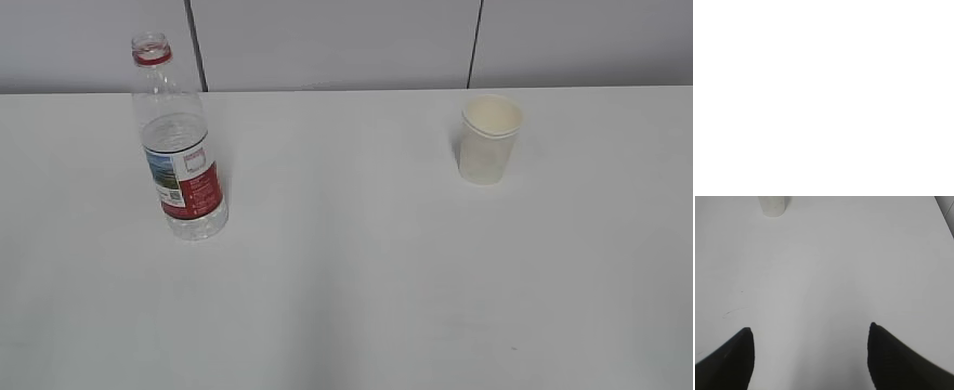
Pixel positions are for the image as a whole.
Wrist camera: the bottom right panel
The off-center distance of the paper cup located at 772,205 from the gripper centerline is 7.7 cm to the left.
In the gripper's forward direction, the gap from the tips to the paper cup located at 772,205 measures 43.1 cm.
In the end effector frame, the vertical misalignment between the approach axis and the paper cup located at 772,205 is 5.1 cm up.
